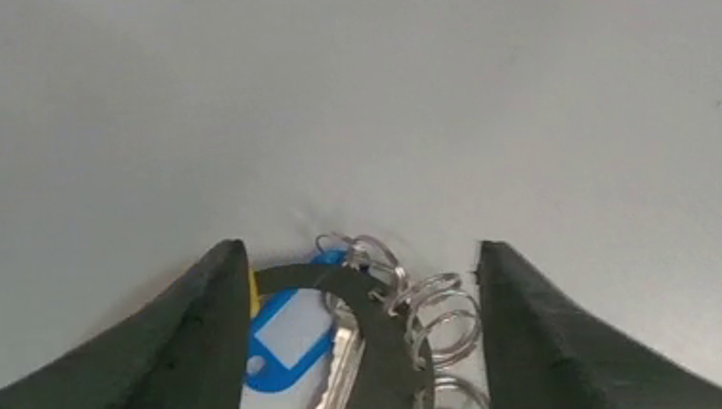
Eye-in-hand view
1. Is it the surface at x=543, y=362 or the surface at x=287, y=299 that's closer to the camera?
surface at x=543, y=362
2. Is it the surface at x=182, y=308 or the surface at x=472, y=383 that's closer to the camera?
surface at x=182, y=308
3. please estimate depth for the surface at x=264, y=406
Report lengths in centimetres. Just the number.
24.1
4. Judging from the image, how far is the surface at x=182, y=308 from the surface at x=102, y=165? Report lengths in centimetres. Just the number.
14.9
5. Where along the depth axis is the surface at x=396, y=302, counting from the camera? Report lengths in centimetres. Just the number.
24.6
6. Quick one: depth of the surface at x=102, y=165? Report lengths in centimetres. Just the number.
24.6
